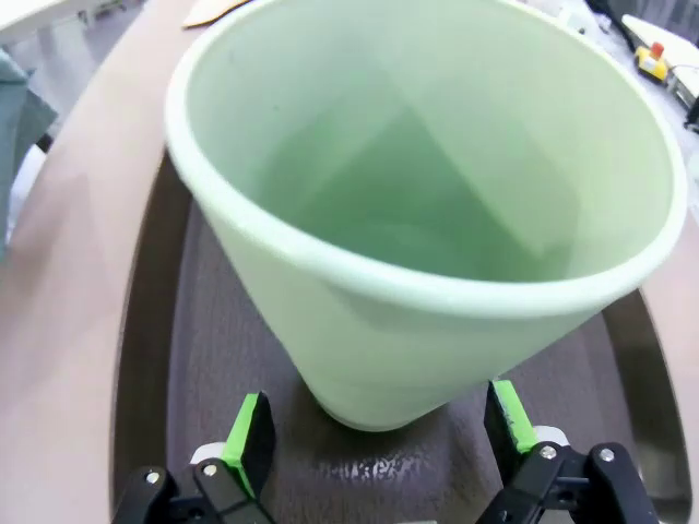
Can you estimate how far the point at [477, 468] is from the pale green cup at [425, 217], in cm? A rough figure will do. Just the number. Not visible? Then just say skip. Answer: 12
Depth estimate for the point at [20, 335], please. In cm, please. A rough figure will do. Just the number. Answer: 19
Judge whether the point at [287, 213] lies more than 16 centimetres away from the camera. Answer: no
